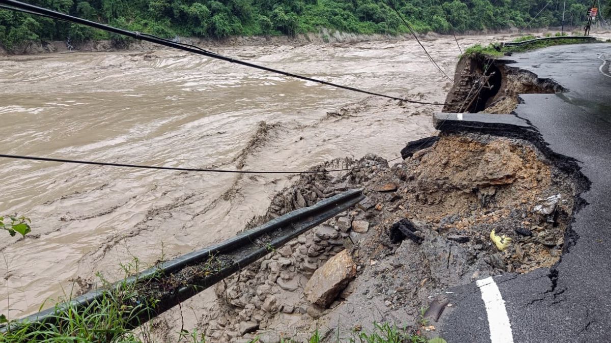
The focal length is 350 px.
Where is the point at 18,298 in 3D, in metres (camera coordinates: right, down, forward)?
(-4.10, 1.81, 4.93)

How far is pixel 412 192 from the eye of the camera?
15.8 ft

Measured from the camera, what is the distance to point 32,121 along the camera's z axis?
11625mm

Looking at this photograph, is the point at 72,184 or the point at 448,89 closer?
the point at 72,184

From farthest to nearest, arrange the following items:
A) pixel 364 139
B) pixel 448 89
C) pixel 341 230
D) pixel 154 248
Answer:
pixel 448 89 > pixel 364 139 > pixel 154 248 > pixel 341 230

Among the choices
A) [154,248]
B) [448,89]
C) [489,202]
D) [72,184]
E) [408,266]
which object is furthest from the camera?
[448,89]

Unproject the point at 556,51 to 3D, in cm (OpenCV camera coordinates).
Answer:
(979, -470, 1346)

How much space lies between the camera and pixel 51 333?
2068 millimetres

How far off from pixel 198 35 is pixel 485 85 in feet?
80.7

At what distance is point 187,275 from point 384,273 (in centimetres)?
178

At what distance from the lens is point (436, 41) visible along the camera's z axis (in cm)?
3525

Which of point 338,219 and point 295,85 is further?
point 295,85

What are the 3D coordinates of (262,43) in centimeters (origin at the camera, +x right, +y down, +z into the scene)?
(-372, -1118, 3022)

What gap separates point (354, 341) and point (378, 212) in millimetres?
2906

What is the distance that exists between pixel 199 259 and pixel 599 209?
11.5ft

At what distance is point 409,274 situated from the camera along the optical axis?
10.0 feet

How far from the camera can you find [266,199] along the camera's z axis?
7.32 meters

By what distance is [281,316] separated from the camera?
3729 mm

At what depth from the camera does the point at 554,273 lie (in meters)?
2.42

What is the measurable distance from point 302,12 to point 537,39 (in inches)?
940

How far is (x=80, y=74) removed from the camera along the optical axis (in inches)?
720

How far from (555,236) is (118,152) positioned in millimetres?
10009

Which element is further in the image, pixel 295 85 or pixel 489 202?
pixel 295 85
